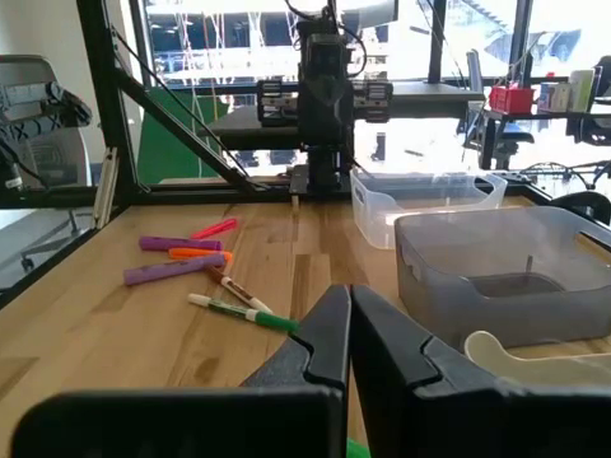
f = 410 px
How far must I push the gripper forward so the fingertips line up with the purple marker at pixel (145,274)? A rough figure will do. 13 inches
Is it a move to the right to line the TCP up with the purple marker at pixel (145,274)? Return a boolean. false
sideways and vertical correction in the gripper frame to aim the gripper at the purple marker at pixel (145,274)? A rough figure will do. left 8 inches / down 7 inches
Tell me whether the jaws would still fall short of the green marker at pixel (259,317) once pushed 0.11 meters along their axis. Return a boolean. true
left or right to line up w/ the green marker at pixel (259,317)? left
